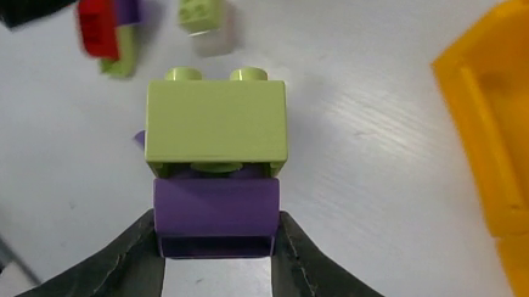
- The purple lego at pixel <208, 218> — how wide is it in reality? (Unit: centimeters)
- 3 centimeters.
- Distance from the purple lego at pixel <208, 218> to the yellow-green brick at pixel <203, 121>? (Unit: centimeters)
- 3 centimeters.
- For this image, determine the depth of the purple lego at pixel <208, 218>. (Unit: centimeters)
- 12 centimeters.
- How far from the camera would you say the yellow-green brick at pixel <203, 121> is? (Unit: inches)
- 4 inches.
